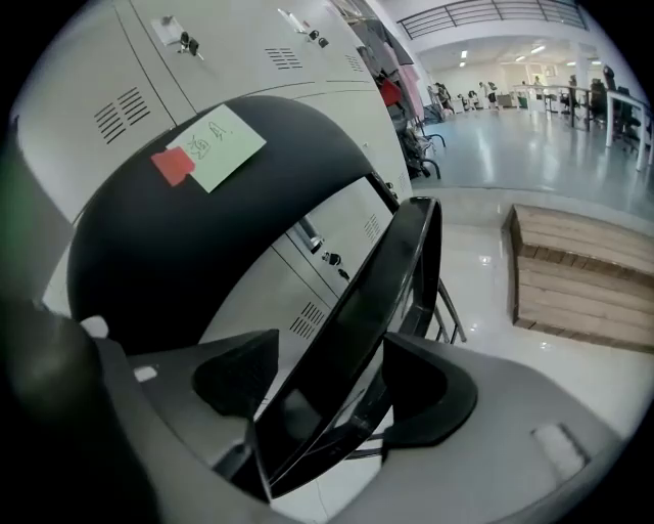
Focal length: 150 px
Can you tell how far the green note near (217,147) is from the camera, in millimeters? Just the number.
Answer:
111
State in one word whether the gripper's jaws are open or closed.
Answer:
Open
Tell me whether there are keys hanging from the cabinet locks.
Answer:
Yes, keys are hanging from the cabinet locks.
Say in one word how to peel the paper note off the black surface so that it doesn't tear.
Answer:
Gently
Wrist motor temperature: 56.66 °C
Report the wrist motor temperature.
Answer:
56.66 °C
